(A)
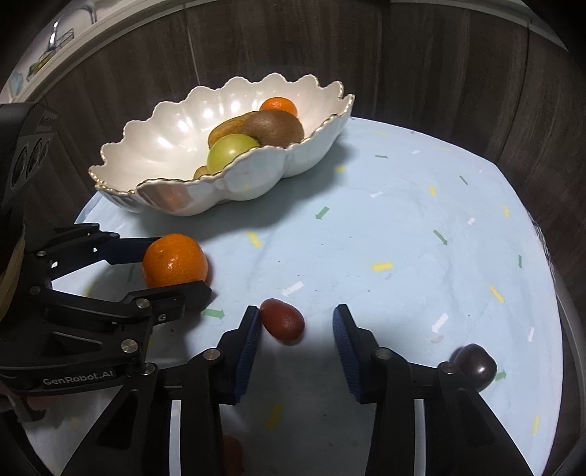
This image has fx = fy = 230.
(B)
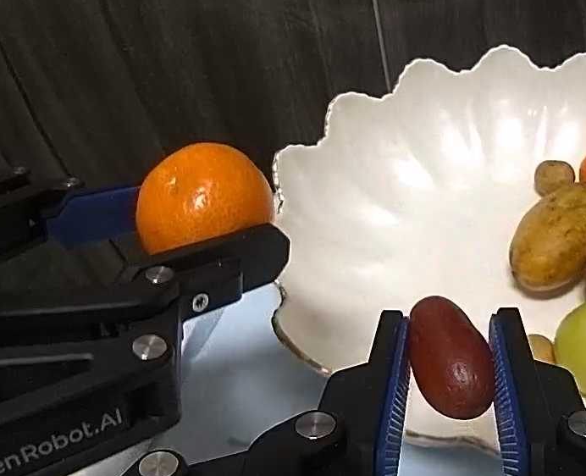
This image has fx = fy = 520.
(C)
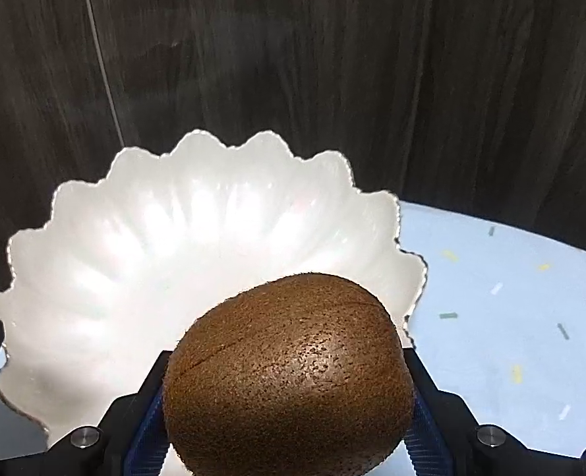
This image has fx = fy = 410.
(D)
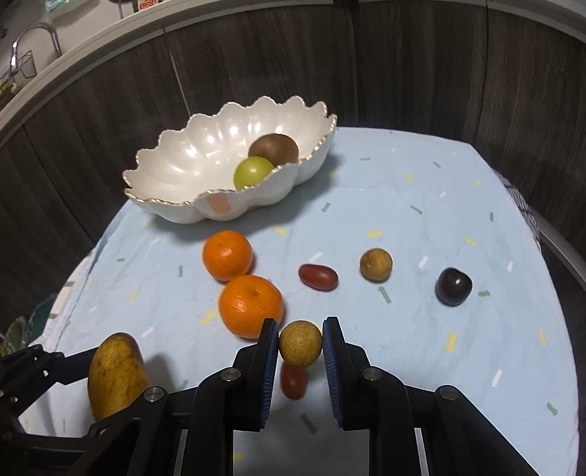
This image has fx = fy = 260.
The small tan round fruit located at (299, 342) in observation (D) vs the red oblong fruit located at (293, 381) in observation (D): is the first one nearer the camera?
Yes
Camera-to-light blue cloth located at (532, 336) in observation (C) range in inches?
About 10.6 inches
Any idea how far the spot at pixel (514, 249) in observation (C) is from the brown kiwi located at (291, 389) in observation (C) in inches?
About 13.1 inches
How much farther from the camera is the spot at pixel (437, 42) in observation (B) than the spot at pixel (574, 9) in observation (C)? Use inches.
7.6 inches
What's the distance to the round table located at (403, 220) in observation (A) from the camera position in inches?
About 6.5 inches
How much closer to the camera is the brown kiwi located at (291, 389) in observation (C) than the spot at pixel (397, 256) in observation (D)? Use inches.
5.6 inches
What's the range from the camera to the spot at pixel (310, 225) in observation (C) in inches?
About 12.7 inches
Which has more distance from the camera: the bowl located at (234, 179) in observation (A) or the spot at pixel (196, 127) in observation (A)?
The spot at pixel (196, 127) in observation (A)
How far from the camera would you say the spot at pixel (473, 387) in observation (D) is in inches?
About 4.8 inches
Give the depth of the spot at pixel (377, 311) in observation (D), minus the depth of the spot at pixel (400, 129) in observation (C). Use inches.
-17.9 inches
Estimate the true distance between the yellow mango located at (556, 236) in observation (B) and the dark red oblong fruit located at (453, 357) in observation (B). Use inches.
About 6.8 inches
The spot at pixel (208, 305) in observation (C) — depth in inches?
About 11.5 inches
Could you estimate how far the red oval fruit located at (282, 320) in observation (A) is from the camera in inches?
About 4.5 inches
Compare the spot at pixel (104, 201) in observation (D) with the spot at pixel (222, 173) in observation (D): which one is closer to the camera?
The spot at pixel (222, 173) in observation (D)
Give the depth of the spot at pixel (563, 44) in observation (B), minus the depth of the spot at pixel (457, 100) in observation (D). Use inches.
5.1 inches
